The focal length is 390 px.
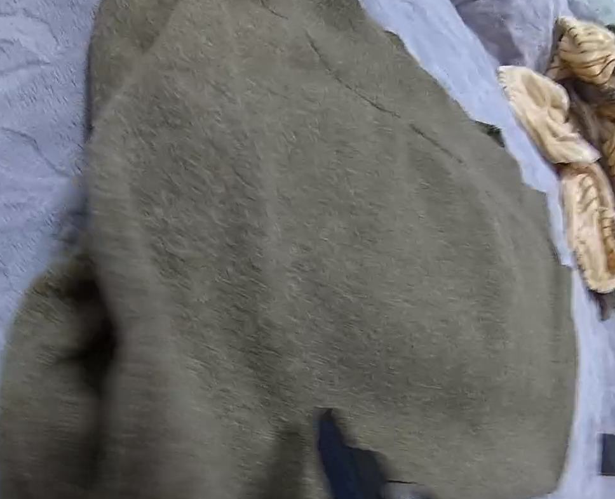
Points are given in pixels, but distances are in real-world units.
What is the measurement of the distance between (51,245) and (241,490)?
0.095 metres

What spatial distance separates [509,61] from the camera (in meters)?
0.555

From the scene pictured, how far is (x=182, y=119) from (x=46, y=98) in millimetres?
49

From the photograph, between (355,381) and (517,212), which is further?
(517,212)

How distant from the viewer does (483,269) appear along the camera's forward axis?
210 millimetres

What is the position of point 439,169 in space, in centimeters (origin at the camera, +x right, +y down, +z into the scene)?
(7.6, -4.6, 21.1)

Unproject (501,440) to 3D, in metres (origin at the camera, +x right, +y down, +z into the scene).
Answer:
(0.128, 0.111, 0.205)

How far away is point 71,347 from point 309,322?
77 mm

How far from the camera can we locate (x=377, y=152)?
0.595 feet

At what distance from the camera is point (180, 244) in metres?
0.106

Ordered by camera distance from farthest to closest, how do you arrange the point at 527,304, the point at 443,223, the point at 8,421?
the point at 527,304, the point at 443,223, the point at 8,421

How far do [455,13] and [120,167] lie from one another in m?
0.579

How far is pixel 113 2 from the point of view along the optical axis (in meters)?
0.118

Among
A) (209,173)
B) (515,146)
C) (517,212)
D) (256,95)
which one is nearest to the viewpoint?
(209,173)

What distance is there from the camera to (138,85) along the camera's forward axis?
10.3 centimetres

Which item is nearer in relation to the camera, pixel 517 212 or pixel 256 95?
pixel 256 95

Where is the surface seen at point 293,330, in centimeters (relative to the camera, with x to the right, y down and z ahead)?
(-0.4, 2.6, 12.7)

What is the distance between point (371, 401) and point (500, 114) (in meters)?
0.389

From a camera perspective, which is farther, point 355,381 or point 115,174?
point 355,381

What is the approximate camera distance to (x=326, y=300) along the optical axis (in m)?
0.138

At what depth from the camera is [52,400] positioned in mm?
74

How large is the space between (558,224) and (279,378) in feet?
1.616

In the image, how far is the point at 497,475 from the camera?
0.642 feet
